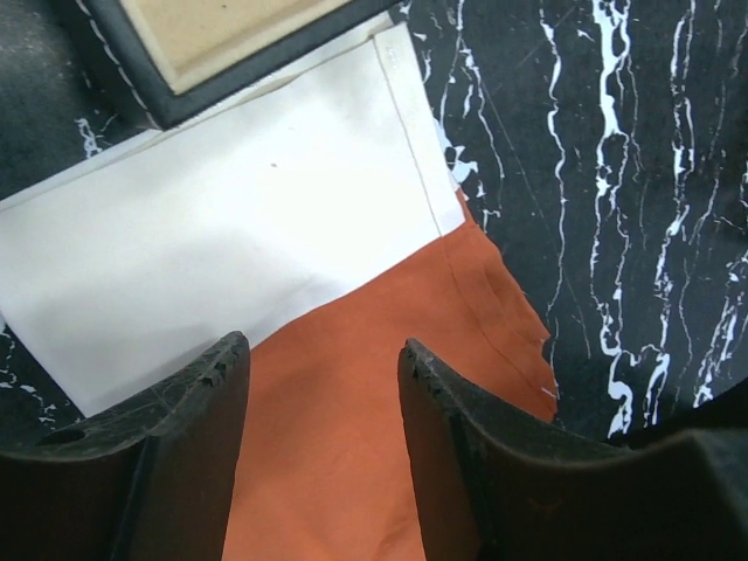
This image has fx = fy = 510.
> The orange cloth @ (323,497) closer than 5 centimeters to the fingertips? Return a boolean.
False
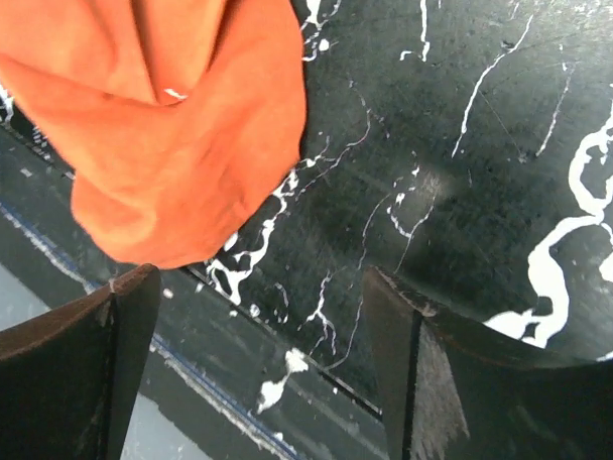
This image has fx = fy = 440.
> The orange cloth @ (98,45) closer than 9 centimeters to the fingertips? Return a boolean.
False
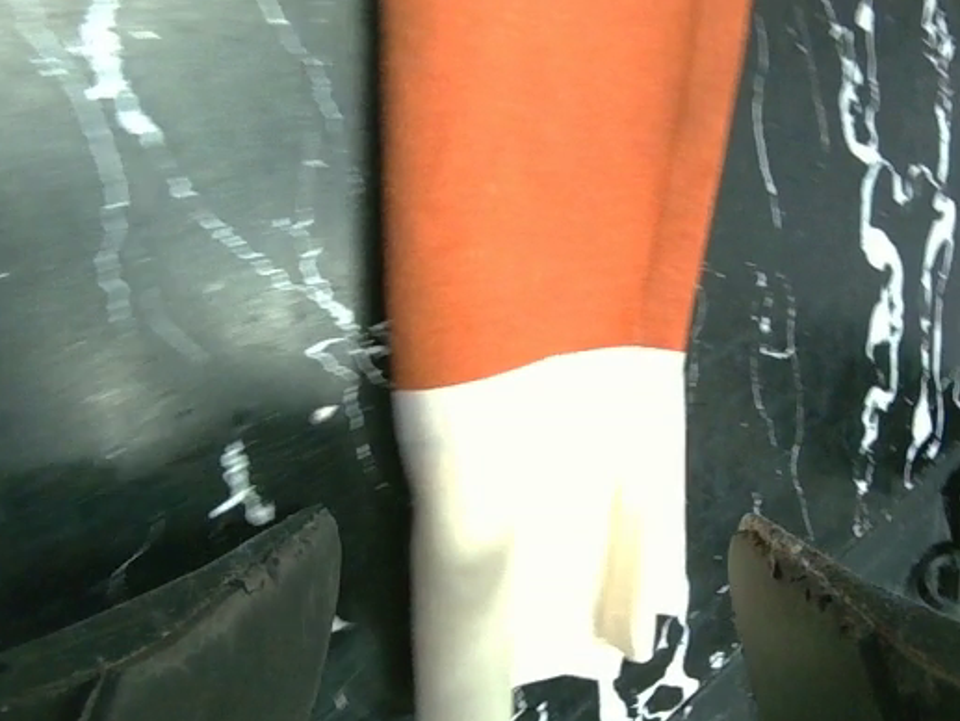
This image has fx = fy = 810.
> The rust-orange cloth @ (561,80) closer than 6.5 centimeters to the fingertips? Return a boolean.
False
